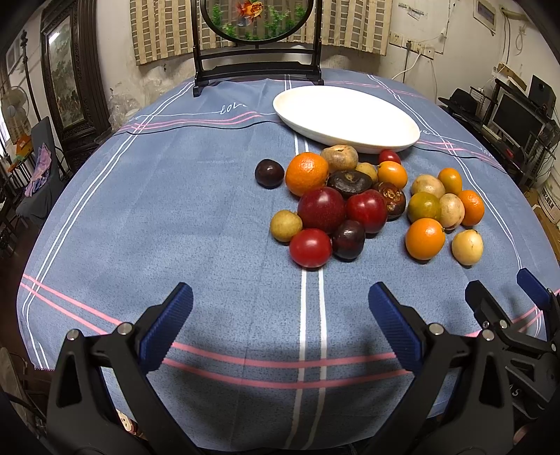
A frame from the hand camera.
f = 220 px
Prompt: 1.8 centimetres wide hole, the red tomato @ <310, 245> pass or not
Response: No.

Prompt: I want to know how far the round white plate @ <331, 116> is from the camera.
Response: Around 34.7 centimetres.

